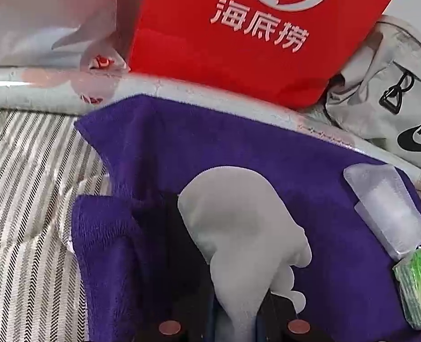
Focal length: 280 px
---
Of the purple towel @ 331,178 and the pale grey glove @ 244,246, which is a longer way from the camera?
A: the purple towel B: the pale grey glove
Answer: A
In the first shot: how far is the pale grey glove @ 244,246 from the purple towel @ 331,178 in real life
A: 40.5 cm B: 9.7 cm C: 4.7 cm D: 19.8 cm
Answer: D
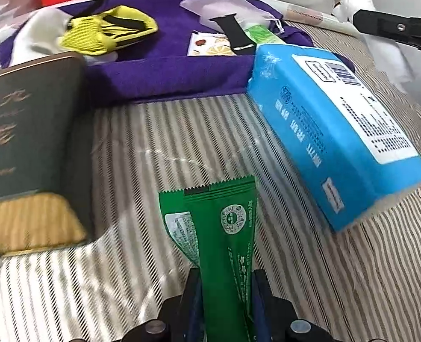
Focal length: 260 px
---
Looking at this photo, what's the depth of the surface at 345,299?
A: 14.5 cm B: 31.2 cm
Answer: A
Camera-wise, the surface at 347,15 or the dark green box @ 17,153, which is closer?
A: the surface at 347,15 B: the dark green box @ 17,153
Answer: B
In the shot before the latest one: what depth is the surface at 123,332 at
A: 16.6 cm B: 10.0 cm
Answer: B
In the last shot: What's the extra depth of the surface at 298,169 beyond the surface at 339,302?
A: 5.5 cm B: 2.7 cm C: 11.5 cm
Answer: A
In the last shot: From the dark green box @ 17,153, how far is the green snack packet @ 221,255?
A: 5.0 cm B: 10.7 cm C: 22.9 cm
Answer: B
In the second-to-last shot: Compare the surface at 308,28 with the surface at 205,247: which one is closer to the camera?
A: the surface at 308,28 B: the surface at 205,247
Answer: B
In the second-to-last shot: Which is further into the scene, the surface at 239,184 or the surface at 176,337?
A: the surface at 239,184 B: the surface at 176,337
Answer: A
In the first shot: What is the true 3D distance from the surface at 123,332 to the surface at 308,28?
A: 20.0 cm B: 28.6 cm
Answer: B
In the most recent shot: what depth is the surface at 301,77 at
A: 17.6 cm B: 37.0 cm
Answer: A
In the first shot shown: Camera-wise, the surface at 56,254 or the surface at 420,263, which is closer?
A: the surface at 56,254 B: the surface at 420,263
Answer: A
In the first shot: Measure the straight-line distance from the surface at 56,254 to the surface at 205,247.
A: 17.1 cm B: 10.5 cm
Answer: B
